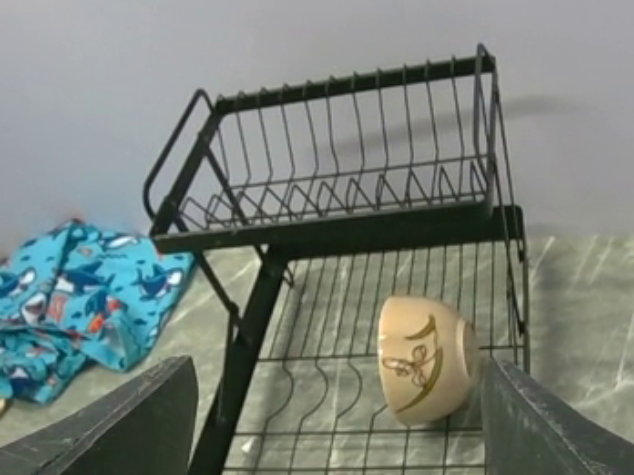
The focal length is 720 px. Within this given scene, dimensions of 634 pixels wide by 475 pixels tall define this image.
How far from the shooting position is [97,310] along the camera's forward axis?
0.889m

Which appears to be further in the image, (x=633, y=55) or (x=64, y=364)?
(x=64, y=364)

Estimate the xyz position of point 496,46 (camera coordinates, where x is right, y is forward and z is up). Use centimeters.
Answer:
(16.5, 66.0, 17.5)

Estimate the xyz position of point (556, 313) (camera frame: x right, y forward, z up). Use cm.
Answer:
(24.0, 70.0, -7.7)

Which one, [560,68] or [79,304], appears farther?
[79,304]

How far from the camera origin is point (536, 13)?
2.057ft

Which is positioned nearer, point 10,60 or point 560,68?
point 560,68

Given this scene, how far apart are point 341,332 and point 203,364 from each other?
0.162 m

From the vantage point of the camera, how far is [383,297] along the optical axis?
0.791 meters

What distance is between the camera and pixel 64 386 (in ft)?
2.767

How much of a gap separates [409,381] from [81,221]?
609 millimetres

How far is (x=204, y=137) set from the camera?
0.674 meters

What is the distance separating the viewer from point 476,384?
60.1cm

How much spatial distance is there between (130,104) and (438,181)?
1.183 feet

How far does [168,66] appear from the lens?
78.6cm

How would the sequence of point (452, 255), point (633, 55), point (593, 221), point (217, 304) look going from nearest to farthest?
point (633, 55)
point (593, 221)
point (452, 255)
point (217, 304)

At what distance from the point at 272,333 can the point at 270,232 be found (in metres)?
0.302

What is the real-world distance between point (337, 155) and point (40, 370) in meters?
0.416

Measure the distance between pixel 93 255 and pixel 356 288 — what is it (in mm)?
379

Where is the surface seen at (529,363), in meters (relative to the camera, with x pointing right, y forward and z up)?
(0.193, 0.636, -0.114)

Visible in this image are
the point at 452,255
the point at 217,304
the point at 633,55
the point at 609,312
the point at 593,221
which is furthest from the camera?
the point at 217,304

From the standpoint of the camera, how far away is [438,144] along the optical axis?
751 mm

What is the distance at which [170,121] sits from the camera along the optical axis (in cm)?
83.9
